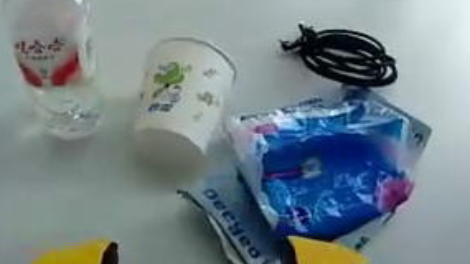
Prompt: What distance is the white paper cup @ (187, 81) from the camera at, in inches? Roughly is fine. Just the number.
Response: 10

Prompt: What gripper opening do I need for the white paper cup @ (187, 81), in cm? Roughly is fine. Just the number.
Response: 6

